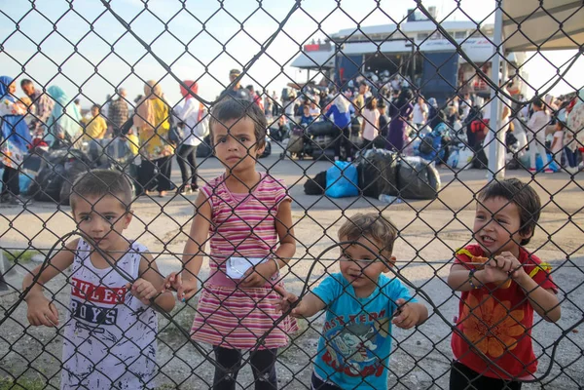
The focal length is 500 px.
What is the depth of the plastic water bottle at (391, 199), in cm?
757.0
